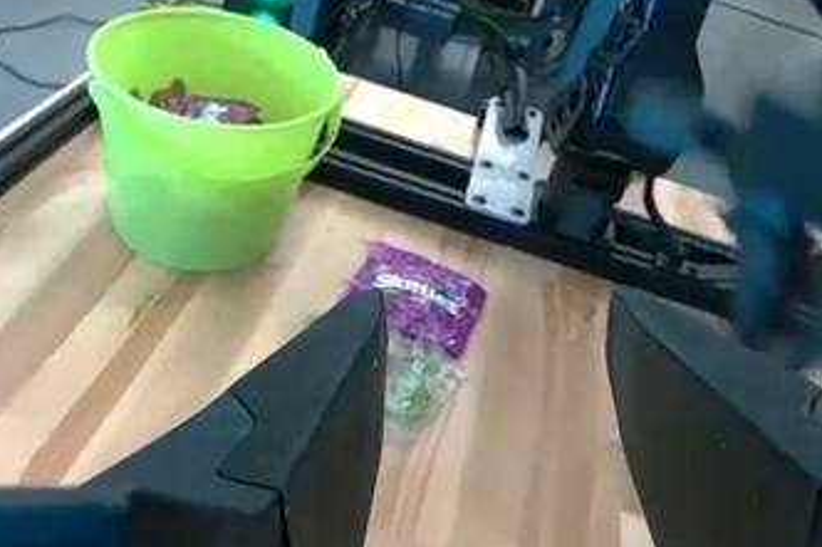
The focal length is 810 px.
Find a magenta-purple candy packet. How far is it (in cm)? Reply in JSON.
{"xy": [436, 298], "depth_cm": 52.4}
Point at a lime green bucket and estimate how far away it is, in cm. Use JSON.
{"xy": [199, 174], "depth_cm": 42.7}
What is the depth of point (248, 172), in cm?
43.8
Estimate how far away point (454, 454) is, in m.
0.431
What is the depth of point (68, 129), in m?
0.567
